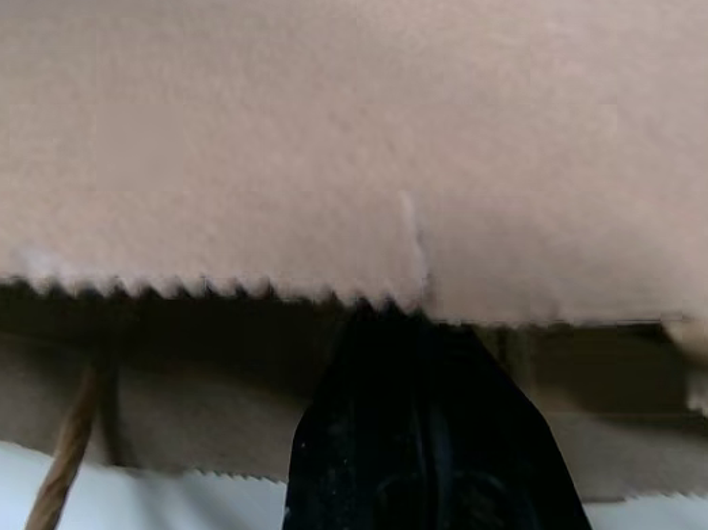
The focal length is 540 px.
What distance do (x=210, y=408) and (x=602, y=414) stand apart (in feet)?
0.232

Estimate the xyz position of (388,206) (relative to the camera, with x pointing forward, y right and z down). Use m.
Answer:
(0.062, 0.004, -0.007)

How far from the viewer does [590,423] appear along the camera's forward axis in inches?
3.81

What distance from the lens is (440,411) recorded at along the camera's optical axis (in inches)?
2.50

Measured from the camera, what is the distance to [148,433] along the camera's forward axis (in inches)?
3.98

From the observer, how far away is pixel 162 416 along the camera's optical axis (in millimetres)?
99

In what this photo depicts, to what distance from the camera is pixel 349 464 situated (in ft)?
0.201

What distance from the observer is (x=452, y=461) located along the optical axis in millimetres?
61

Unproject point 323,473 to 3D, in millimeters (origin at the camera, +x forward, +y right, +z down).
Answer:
(60, -3, 24)

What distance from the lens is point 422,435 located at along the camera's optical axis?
2.51 inches

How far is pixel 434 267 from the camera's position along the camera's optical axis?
0.203ft

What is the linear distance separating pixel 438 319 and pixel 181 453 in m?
0.067

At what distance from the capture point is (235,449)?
10.1 centimetres

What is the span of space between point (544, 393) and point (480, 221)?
0.051 meters

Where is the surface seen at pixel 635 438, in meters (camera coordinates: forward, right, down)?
(0.096, 0.050, 0.031)

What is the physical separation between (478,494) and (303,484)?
2.0cm
